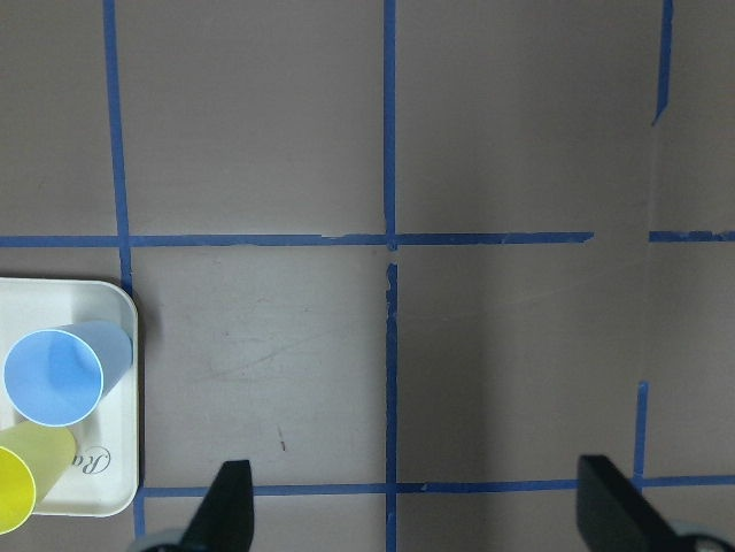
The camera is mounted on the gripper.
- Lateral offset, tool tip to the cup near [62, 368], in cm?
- 28.4 cm left.
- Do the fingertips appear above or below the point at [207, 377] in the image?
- Below.
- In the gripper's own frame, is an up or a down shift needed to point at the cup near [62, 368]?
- Down.
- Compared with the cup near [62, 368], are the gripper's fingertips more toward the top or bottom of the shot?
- Bottom.
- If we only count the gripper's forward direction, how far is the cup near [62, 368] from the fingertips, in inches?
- Approximately 11.7 in.
